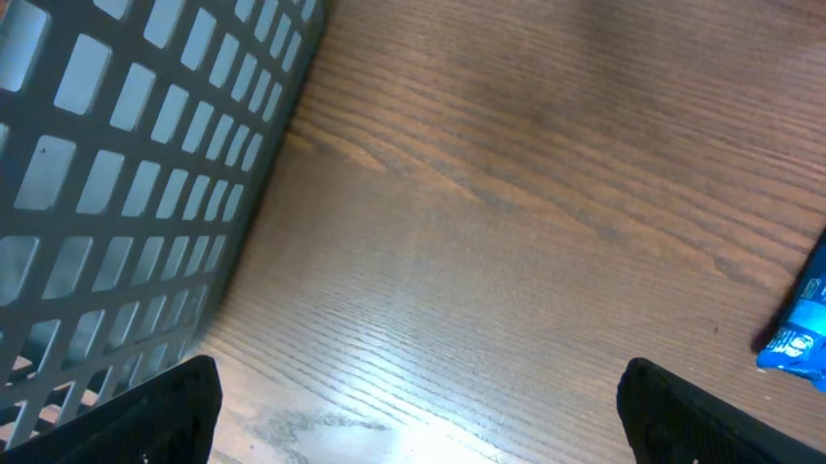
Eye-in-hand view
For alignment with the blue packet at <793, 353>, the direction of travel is right.
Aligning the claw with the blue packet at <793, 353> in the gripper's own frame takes 24.2 centimeters to the right and 11.4 centimeters down.
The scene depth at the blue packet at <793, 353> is 26.6 centimeters.
